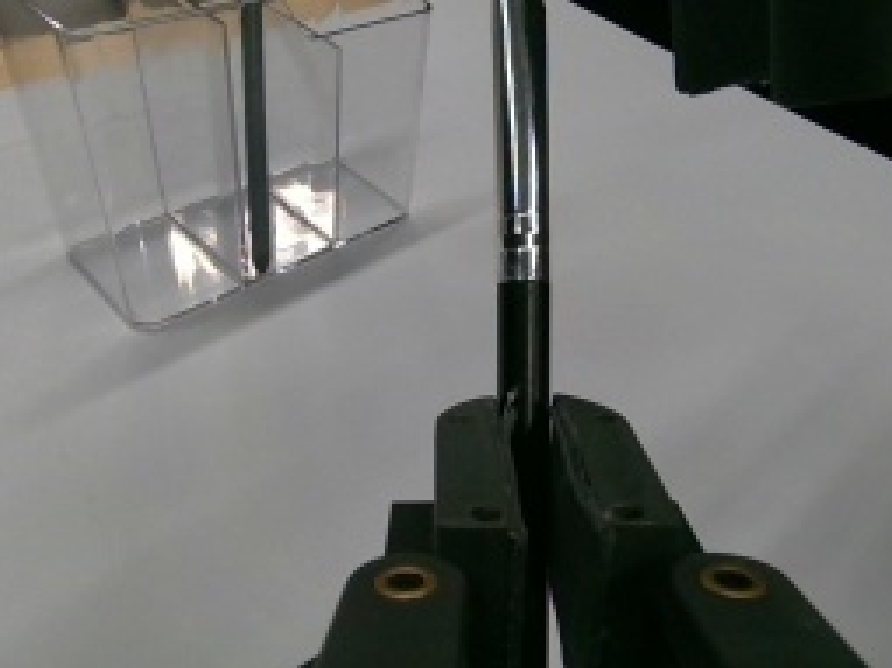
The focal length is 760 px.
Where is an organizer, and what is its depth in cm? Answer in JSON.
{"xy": [222, 113], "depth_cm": 22.6}
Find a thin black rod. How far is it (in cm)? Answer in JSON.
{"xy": [253, 61], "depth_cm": 22.1}
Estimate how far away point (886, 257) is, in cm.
34.9
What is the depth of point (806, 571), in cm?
22.6
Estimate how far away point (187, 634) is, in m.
0.19
